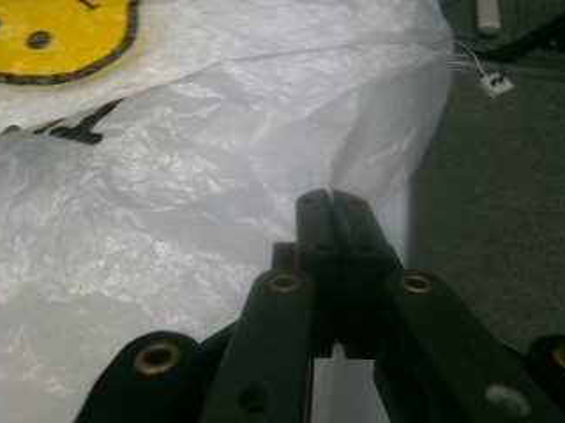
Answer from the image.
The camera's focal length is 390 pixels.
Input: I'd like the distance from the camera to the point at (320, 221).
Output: 0.095 meters
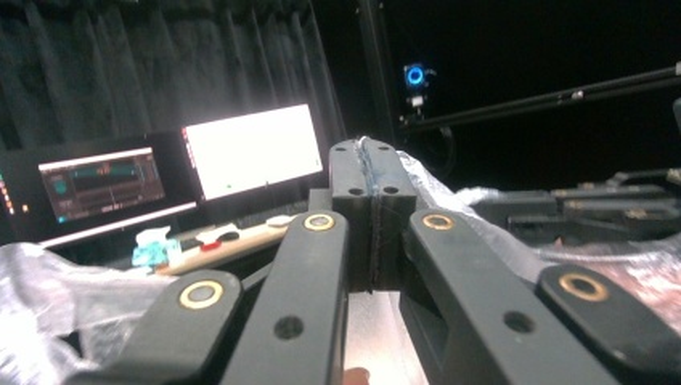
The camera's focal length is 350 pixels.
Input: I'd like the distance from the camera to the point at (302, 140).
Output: 1.650 meters
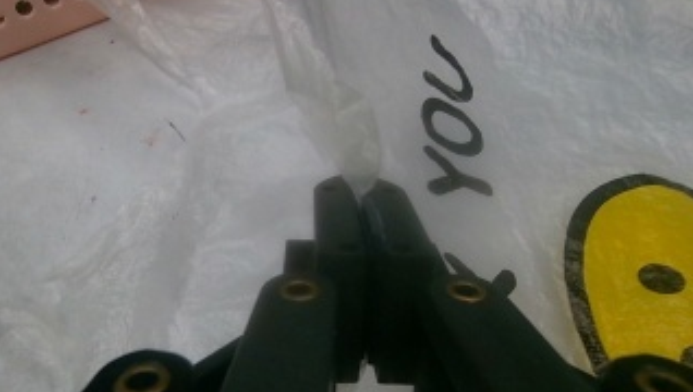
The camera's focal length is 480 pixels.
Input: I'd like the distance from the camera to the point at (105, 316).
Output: 0.149 meters
